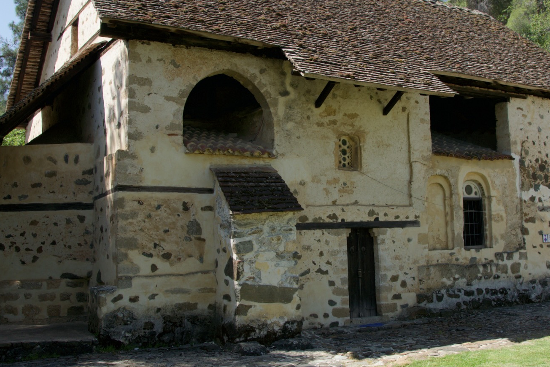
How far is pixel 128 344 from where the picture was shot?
979 centimetres

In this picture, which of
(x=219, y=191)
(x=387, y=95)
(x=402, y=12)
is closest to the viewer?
(x=219, y=191)

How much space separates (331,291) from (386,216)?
202 cm

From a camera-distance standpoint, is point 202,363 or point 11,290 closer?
point 202,363

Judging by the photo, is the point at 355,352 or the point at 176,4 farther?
the point at 176,4

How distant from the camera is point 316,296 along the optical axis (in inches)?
453

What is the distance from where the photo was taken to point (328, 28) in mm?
12713

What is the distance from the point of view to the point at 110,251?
10.3 meters

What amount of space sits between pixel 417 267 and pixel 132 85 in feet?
22.6

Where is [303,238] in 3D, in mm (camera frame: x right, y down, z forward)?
(555, 1050, 11438)

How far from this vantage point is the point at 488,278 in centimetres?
1400

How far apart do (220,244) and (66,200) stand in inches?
138

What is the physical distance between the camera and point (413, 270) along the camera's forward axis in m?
12.6

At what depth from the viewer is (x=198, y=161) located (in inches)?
420

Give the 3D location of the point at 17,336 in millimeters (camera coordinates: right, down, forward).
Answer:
(-4010, 2388, 9684)

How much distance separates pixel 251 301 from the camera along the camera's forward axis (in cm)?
970

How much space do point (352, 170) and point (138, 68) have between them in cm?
467

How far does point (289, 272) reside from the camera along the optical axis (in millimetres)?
10020

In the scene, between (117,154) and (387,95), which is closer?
(117,154)

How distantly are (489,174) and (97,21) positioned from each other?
31.3 feet

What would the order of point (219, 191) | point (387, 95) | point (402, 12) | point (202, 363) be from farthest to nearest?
point (402, 12) → point (387, 95) → point (219, 191) → point (202, 363)

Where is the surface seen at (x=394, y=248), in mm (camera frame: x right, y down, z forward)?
(2483, 1352, 12426)

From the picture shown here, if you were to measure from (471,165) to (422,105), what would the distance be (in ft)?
6.98
